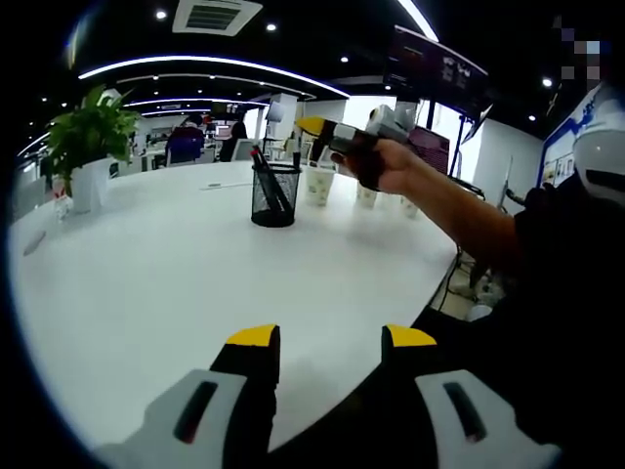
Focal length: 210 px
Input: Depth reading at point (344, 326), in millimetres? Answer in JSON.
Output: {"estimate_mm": 178}
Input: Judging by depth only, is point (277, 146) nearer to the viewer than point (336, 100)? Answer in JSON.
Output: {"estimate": true}
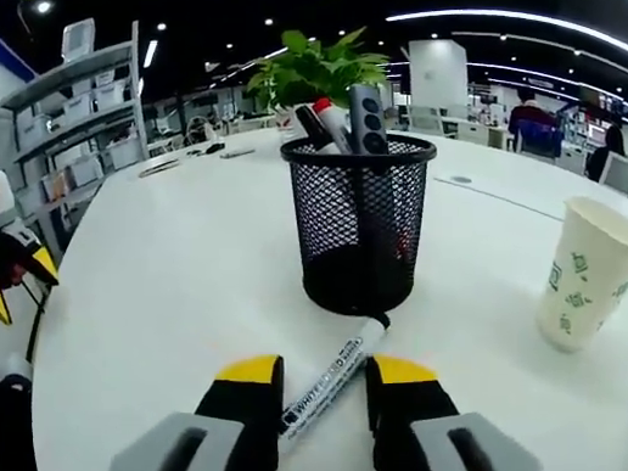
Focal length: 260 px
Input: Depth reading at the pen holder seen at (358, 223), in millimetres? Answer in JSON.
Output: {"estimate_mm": 126}
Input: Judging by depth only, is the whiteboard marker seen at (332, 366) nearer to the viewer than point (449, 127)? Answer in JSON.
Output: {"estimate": true}
